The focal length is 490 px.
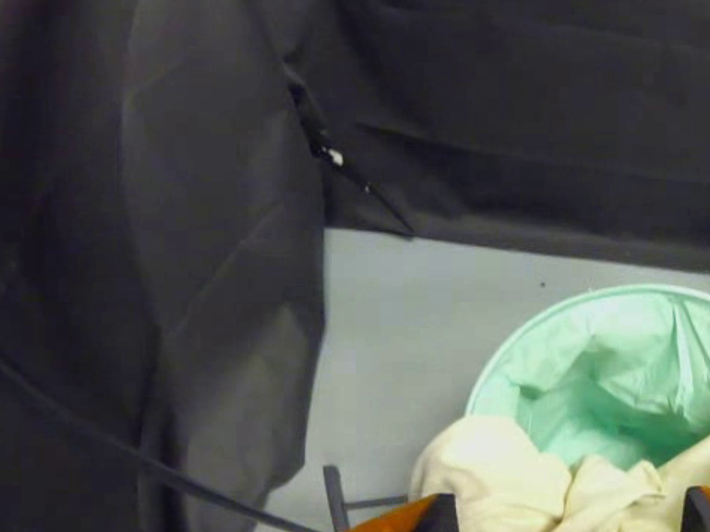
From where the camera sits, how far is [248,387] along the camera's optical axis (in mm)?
790

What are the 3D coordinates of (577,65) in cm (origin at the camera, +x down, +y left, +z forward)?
(-40.4, -34.2, 69.3)

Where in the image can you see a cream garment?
(585, 505)

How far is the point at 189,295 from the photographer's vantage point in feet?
2.25

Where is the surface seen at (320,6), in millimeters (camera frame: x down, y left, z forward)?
(-537, 124, 791)

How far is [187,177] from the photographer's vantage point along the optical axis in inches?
26.94

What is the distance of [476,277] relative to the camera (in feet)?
3.42

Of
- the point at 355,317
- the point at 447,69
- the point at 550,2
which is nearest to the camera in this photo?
the point at 550,2

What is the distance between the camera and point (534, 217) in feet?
3.27

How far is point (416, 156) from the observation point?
1.00 m

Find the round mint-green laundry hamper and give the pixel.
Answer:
[646, 365]

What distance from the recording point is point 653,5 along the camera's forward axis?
1.798ft

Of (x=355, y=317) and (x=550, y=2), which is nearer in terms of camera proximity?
(x=550, y=2)

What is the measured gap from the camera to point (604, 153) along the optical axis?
2.631 ft

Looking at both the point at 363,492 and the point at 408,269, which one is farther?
the point at 408,269

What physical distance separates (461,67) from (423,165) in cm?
27.1

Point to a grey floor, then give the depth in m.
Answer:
[393,335], 0.992 m

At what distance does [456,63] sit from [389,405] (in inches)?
28.51

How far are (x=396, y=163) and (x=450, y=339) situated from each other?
0.44 metres

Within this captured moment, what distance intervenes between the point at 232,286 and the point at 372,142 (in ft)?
1.52
